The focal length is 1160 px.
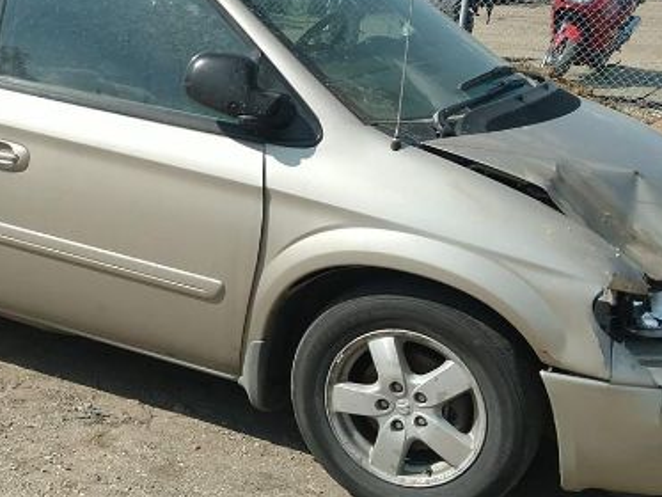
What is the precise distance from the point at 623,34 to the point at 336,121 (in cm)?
972

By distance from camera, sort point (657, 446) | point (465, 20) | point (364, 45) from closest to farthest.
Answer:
point (657, 446)
point (364, 45)
point (465, 20)

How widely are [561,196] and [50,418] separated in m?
1.94

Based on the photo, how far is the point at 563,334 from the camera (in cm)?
338

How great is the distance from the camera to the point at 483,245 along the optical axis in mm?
3431

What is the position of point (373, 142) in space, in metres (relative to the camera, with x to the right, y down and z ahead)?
(0.13, -0.33, 3.64)

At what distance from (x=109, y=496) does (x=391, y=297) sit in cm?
109

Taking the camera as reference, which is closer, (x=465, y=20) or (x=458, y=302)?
(x=458, y=302)

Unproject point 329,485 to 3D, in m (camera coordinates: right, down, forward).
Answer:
(-0.01, 0.78, 3.88)

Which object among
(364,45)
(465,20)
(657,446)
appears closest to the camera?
(657,446)

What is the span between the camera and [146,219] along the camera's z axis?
3.79 m

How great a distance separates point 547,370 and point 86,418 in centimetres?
168

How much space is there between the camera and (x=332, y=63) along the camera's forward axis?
3898 mm

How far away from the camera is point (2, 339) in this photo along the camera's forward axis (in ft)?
15.6

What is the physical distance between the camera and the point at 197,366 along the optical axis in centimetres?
397

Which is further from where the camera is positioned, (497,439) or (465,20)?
(465,20)

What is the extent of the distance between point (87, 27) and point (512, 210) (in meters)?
1.60

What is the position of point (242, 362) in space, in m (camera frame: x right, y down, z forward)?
(-0.30, 0.38, 3.86)

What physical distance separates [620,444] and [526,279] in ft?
1.76

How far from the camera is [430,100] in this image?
3.99 meters

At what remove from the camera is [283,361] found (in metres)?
3.90

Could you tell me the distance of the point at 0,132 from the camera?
3929mm
